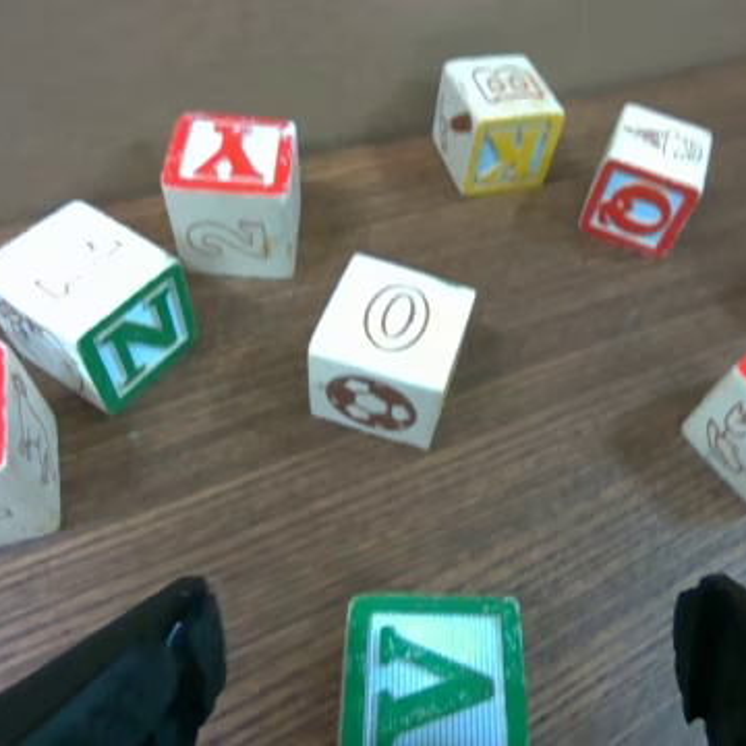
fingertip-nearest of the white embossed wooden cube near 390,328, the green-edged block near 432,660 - The green-edged block.
